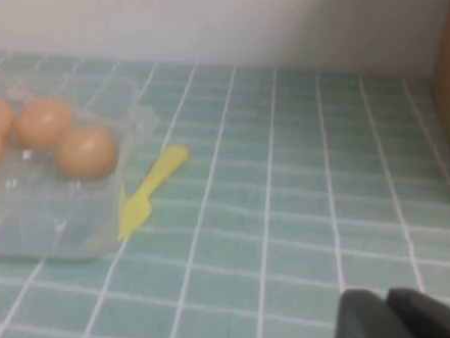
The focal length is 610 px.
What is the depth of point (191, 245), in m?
0.42
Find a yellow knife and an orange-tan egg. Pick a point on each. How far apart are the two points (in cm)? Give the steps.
Yellow knife: pixel (137, 211), depth ≈ 45.0 cm
Orange-tan egg: pixel (44, 119), depth ≈ 51.0 cm
Gap in the image plane ≈ 10.9 cm
Depth gap = 51.0 − 45.0 = 6.0 cm
Distance = √(gap in the image plane² + depth gap²) = √(10.9² + 6.0²) = 12.4 cm
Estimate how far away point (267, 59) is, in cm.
72.3
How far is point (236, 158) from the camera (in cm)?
52.9
